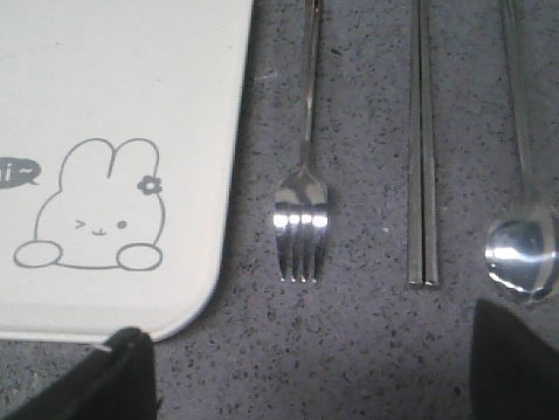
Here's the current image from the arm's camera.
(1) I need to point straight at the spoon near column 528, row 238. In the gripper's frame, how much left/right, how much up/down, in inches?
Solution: 3.8 inches to the right, then 1.4 inches down
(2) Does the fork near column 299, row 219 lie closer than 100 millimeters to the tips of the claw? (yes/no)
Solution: No
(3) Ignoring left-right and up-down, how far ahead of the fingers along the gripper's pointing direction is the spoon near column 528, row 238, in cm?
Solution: 14.4 centimeters
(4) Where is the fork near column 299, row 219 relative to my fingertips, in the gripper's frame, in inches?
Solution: 0.3 inches to the left, then 1.2 inches down, then 6.0 inches forward
